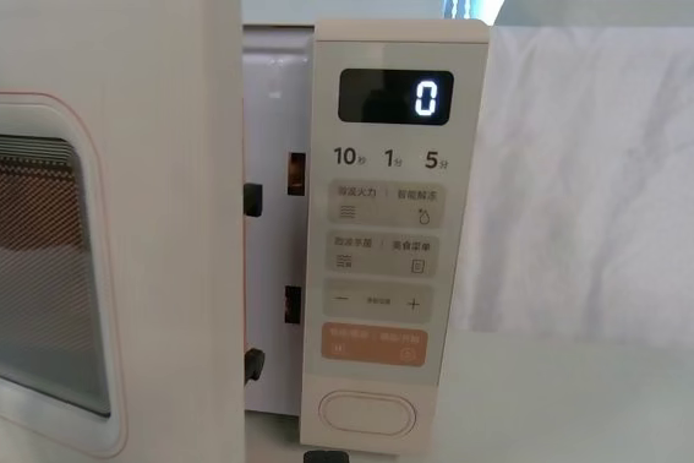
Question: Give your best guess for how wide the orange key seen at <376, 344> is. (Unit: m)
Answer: About 0.022 metres, judging by the image.

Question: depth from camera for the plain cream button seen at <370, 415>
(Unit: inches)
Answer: Close to 11.4 inches.

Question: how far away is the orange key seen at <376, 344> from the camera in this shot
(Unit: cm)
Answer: About 27.1 centimetres.

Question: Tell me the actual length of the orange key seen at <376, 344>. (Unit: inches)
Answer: Around 2.3 inches, longest side.

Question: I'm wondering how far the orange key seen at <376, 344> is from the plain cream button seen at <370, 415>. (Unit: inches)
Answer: Approximately 1.9 inches.

